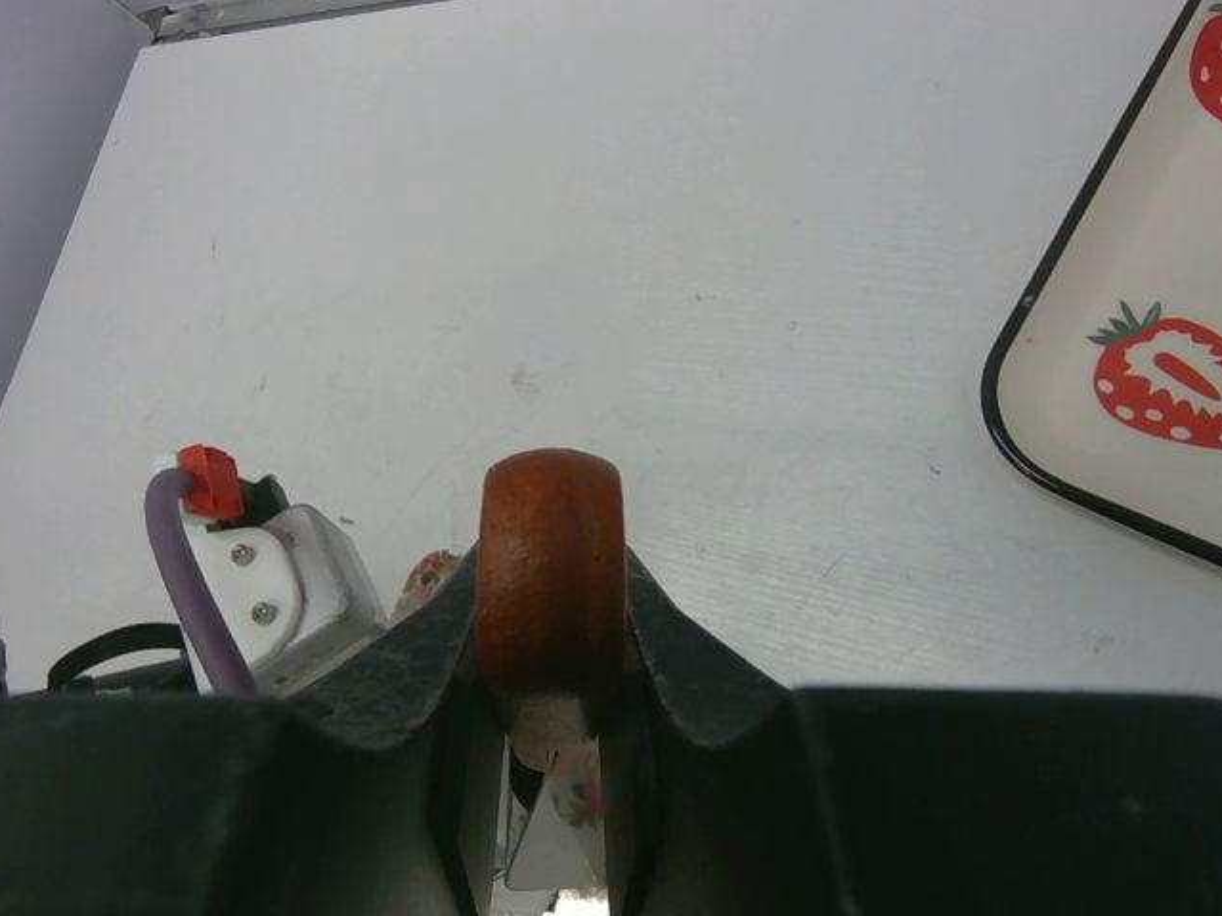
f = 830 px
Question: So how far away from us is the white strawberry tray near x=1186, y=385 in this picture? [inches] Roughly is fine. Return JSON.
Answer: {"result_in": 12}

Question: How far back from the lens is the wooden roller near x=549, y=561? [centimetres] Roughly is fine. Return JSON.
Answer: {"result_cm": 9}

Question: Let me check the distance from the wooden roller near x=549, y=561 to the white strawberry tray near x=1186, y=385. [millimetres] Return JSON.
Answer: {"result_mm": 320}

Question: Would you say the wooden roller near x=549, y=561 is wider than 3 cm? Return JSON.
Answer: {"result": false}

